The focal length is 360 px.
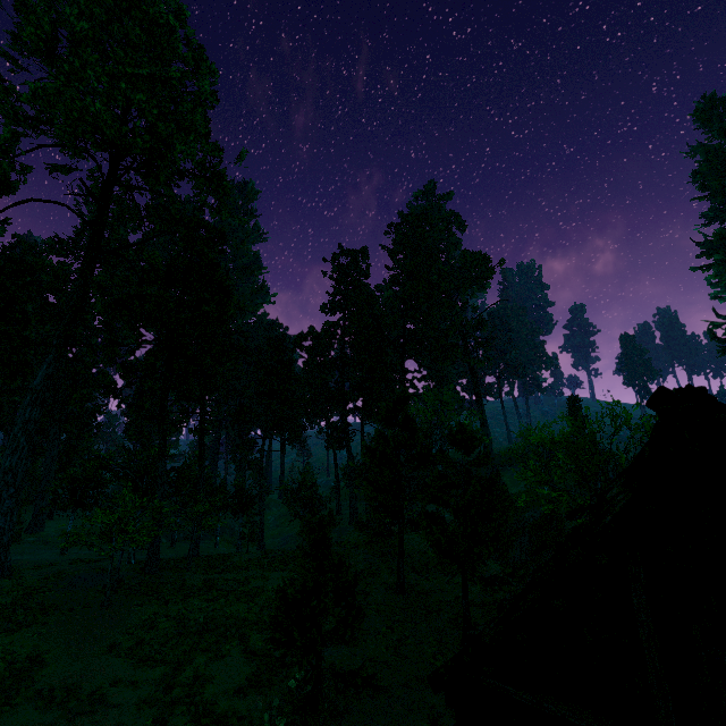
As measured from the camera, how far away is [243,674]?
538 inches

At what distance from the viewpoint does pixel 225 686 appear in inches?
508

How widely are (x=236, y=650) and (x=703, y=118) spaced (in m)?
104

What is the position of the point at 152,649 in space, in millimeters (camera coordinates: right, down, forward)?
(-9126, 12422, 15742)

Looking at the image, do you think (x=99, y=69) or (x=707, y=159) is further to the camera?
(x=707, y=159)

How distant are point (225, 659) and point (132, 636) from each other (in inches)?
218

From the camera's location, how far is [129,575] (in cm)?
2278

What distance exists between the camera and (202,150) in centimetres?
3062

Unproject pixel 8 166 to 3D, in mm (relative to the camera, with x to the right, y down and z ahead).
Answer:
(-22583, -12538, 23125)

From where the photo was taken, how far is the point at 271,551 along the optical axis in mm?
33188

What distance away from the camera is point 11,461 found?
74.8 feet

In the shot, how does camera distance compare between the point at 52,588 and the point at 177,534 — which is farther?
the point at 177,534

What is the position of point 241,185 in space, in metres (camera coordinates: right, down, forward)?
(-26.64, -38.79, 79.31)

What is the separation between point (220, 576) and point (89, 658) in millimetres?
8824

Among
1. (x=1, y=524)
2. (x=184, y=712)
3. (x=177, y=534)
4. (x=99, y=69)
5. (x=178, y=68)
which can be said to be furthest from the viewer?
(x=177, y=534)

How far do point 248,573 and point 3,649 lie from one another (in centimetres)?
1249

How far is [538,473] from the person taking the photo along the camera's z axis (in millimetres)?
18844

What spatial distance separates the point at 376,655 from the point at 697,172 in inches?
3665

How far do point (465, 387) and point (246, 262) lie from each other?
53.6 meters

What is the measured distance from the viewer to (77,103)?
22.5m

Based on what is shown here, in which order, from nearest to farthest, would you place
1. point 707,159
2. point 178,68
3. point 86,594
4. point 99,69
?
point 86,594, point 99,69, point 178,68, point 707,159

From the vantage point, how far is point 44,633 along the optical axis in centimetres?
1568

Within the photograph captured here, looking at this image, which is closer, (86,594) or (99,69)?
(86,594)
